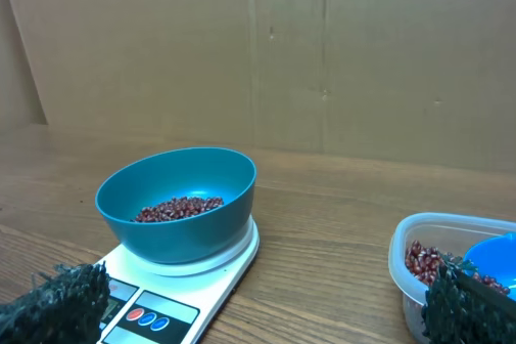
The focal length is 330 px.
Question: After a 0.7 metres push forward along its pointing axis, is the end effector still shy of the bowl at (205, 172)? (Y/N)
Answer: N

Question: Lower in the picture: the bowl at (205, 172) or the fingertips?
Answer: the fingertips

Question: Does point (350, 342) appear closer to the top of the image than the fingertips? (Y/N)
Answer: N

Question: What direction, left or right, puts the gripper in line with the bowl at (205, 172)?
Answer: left

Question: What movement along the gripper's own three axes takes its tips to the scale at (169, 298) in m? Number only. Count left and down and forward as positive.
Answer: [0.098, 0.176, 0.157]

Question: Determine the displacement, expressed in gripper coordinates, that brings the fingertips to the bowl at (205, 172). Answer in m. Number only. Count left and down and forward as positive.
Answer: [0.089, 0.123, 0.316]

